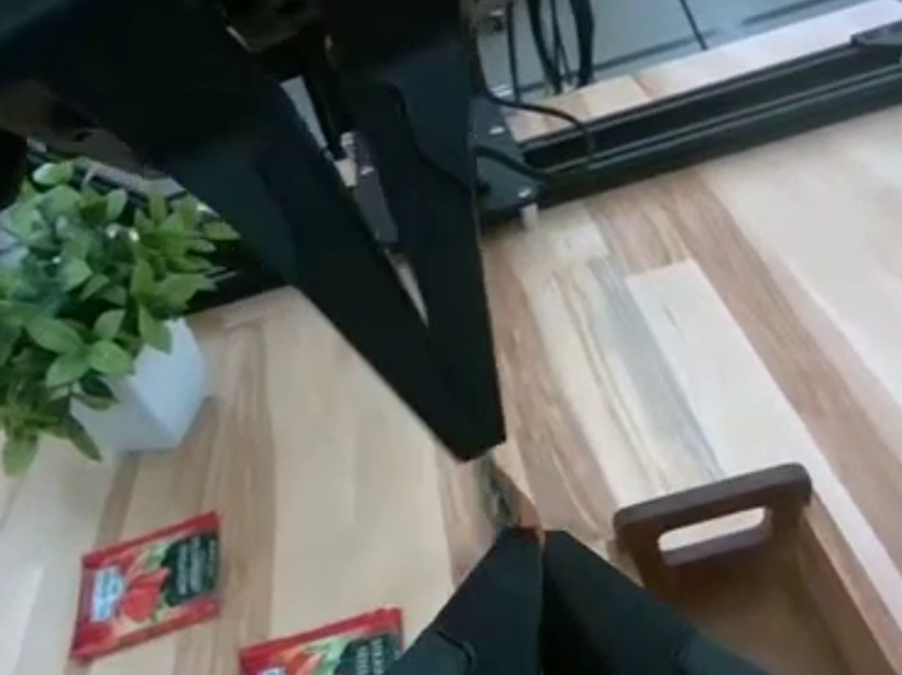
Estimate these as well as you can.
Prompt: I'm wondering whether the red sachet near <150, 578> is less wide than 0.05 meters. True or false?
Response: False

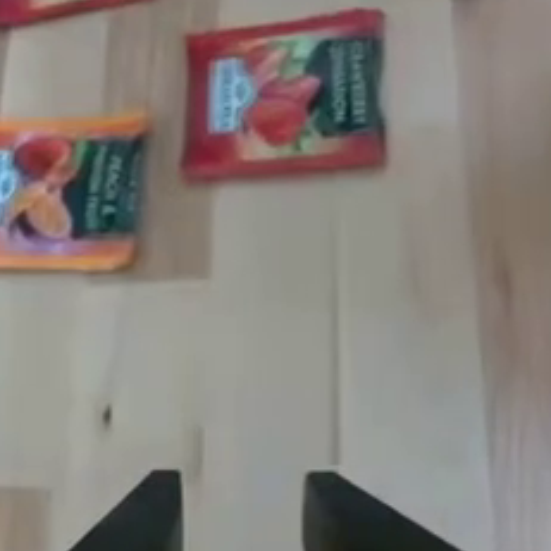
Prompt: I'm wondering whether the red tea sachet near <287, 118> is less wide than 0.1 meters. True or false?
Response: True

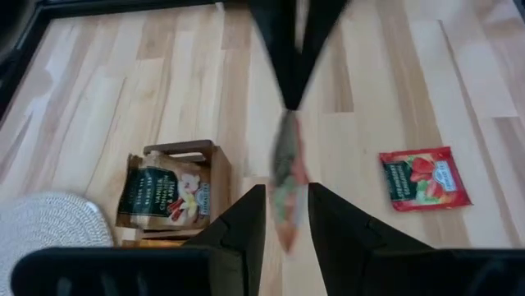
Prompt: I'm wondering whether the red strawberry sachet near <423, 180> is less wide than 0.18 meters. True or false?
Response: True

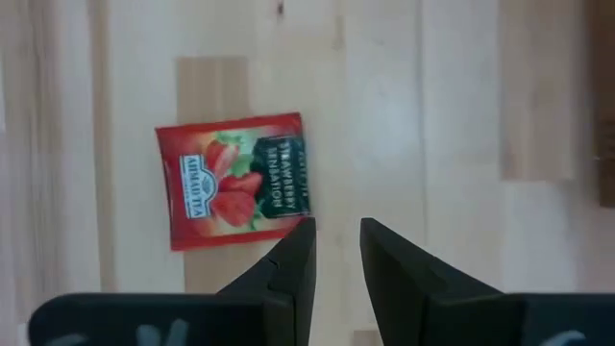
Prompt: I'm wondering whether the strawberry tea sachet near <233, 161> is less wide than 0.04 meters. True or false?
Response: False

